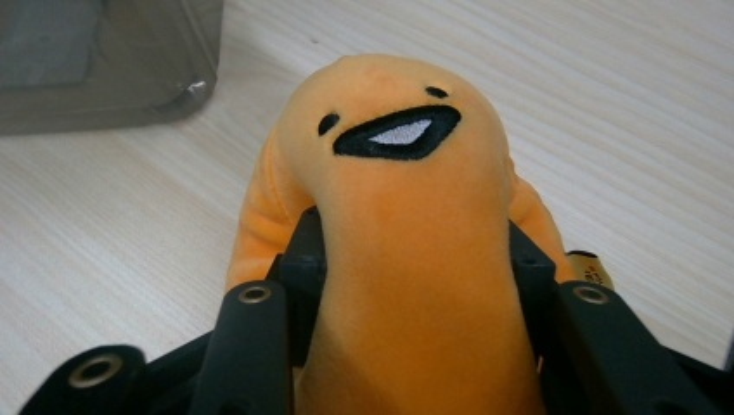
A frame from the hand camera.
From pixel (122,268), how far is pixel (108,113) in cm? Answer: 9 cm.
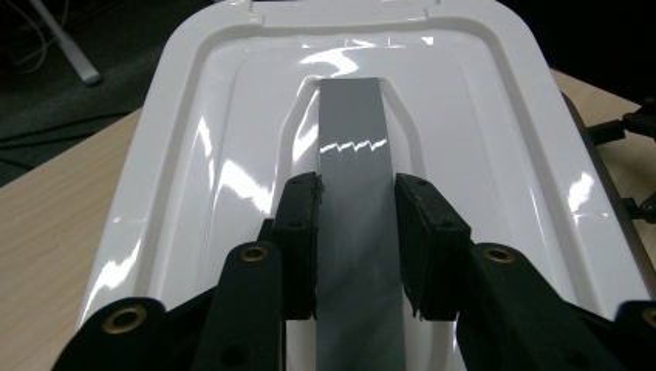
From pixel (285,144), how far is pixel (526,237) in cm? Answer: 8 cm.
